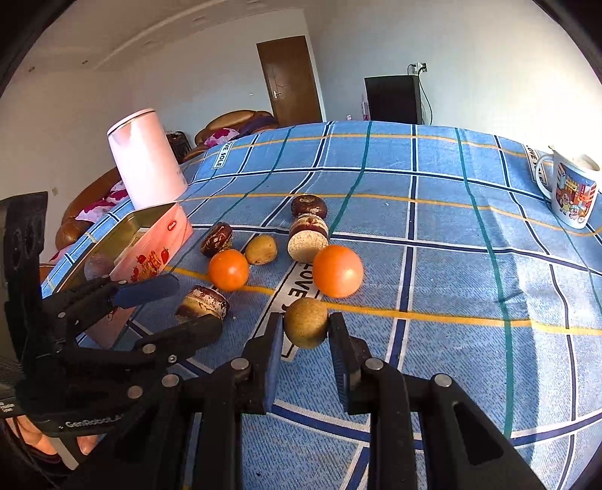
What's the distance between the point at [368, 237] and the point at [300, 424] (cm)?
I'd say 16.3cm.
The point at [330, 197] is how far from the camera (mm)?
The point at [330, 197] sits about 277mm away.
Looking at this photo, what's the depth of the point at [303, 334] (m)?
It's roughly 0.110m from the lens.
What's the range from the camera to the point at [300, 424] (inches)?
About 4.0in.
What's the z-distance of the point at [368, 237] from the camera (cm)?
20.7cm.
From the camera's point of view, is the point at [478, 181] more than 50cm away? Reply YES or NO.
NO
